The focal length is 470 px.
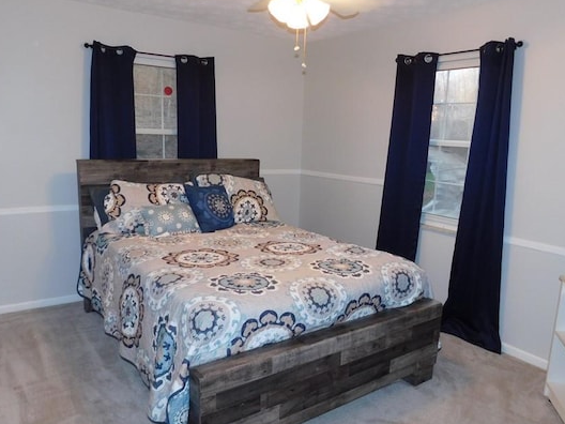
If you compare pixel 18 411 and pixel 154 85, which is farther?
pixel 154 85

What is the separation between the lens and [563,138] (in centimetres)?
274

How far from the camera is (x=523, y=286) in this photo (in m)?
2.98

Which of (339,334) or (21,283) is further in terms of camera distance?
(21,283)

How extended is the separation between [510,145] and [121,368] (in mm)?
2812

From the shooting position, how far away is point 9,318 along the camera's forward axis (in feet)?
11.4

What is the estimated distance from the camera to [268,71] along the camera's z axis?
15.0 ft

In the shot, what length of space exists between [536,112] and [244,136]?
2.57 meters

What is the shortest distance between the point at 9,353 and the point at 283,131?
3.03m

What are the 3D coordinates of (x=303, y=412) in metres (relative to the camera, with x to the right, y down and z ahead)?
(0.10, 0.94, 2.16)

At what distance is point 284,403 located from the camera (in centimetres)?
208

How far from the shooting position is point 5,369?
275 centimetres

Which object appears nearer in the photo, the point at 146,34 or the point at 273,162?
the point at 146,34

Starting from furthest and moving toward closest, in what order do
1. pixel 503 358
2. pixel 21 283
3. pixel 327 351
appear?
pixel 21 283
pixel 503 358
pixel 327 351

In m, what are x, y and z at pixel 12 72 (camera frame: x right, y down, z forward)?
(-1.88, -0.97, 3.37)

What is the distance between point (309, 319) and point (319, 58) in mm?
3137

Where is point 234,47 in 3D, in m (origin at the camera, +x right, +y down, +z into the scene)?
(-0.43, -1.49, 4.33)

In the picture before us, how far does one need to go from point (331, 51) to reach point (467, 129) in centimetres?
164

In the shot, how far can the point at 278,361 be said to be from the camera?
202 cm

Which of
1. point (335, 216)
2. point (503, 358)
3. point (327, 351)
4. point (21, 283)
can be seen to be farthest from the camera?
point (335, 216)

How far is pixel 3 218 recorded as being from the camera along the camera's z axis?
3.47m

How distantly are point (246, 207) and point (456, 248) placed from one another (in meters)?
1.62

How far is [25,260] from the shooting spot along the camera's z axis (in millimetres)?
3589
